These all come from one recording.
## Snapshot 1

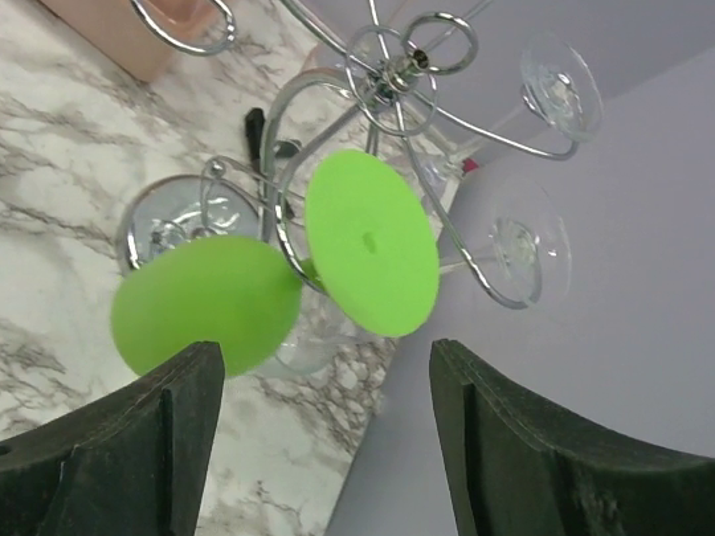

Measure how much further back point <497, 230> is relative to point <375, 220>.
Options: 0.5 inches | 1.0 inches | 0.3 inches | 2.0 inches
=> 2.0 inches
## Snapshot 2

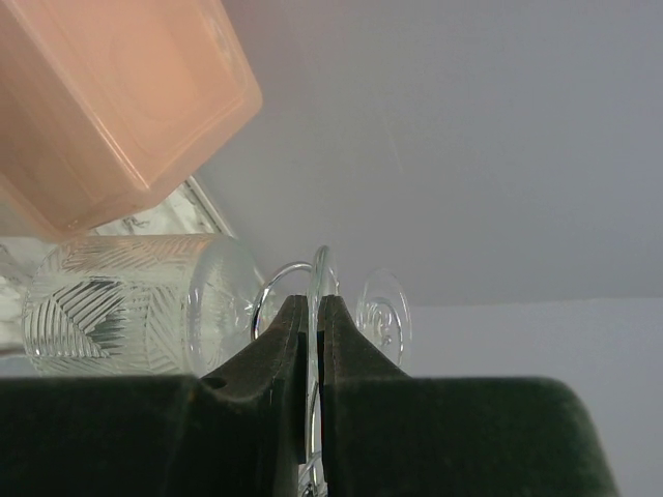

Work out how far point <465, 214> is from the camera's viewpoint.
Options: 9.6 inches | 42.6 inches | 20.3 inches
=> 20.3 inches
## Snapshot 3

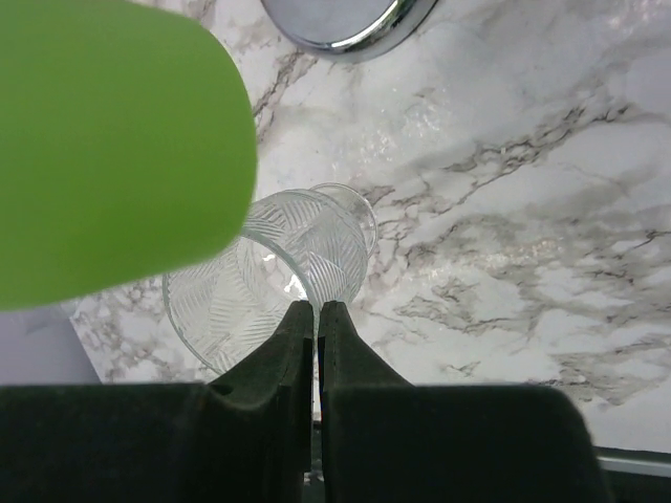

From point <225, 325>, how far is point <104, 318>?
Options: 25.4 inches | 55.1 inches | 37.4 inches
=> 25.4 inches
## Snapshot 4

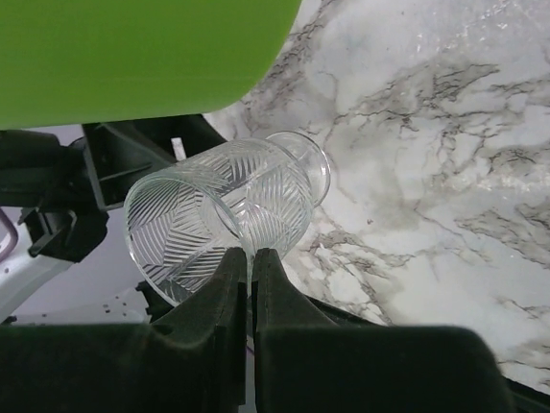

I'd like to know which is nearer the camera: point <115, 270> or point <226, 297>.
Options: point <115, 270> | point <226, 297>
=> point <226, 297>
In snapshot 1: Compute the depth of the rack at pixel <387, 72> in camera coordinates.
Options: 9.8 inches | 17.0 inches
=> 9.8 inches
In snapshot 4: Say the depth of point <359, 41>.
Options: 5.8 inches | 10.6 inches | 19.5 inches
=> 10.6 inches
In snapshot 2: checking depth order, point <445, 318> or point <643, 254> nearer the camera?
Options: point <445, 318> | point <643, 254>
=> point <643, 254>
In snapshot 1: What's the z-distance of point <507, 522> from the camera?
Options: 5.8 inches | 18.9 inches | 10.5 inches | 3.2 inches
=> 3.2 inches
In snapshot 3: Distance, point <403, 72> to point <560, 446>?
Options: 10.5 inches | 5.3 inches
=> 10.5 inches
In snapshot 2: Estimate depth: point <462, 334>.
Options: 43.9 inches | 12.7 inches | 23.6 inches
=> 23.6 inches
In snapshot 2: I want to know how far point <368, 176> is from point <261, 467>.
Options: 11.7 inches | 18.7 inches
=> 18.7 inches
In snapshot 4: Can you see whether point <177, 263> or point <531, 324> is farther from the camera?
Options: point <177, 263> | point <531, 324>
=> point <531, 324>
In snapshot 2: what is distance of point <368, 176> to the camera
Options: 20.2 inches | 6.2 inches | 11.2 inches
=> 20.2 inches
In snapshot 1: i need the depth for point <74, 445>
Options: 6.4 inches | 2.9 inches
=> 2.9 inches
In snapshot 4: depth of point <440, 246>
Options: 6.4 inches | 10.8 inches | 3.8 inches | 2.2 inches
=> 10.8 inches
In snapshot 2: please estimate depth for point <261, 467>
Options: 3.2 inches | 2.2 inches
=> 2.2 inches
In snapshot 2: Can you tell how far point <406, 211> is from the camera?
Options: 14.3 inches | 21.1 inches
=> 21.1 inches
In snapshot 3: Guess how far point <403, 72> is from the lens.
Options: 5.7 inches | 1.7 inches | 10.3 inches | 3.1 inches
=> 10.3 inches
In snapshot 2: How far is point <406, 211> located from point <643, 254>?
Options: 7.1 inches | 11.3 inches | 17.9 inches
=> 11.3 inches
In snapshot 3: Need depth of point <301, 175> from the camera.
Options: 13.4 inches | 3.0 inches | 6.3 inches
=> 13.4 inches
